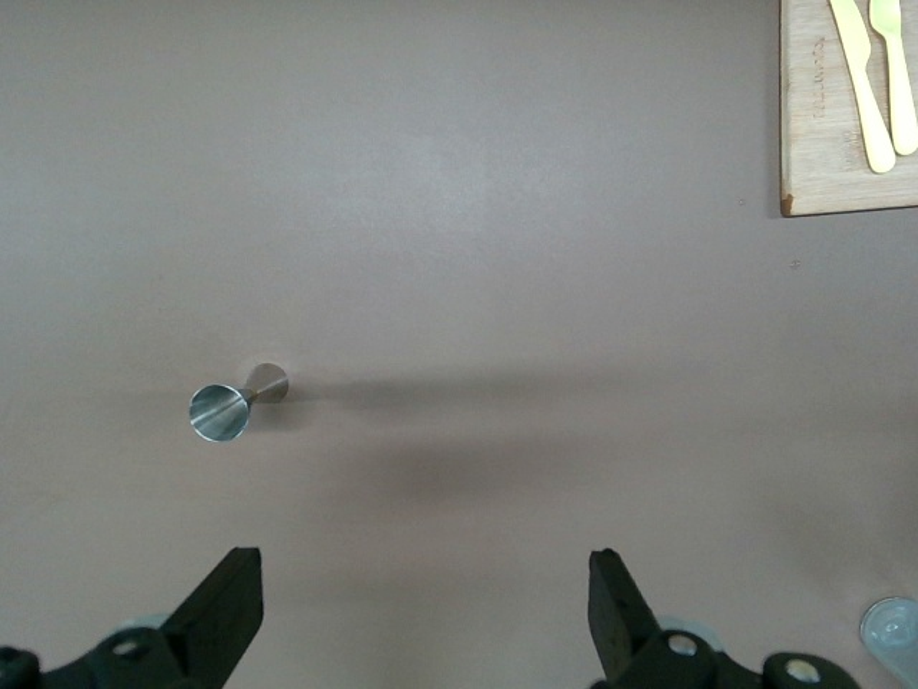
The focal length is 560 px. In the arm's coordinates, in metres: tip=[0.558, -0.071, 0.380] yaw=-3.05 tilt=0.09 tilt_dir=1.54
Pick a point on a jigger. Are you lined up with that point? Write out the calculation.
Jigger: at (221, 408)
Spot straight below the gripper: (457, 343)
Gap right in the image: about -0.192 m
Gap up in the image: about -0.033 m
Image right, in the arm's axes = (cos(yaw), sin(yaw)) = (cos(-3.05), sin(-3.05)) = (-0.996, -0.091)
Image up, in the arm's axes = (-sin(yaw), cos(yaw)) = (0.091, -0.996)
Move = gap right * image right + gap up * image up = -0.192 * (-0.996, -0.091) + (-0.033) * (0.091, -0.996) = (0.188, 0.050) m
Target = tip + move = (0.558, -0.071) + (0.188, 0.050) = (0.746, -0.021) m
Distance to move = sqrt(0.188^2 + 0.050^2) = 0.195 m
Lined up (within 0.02 m)? 0.195 >= 0.02, so no
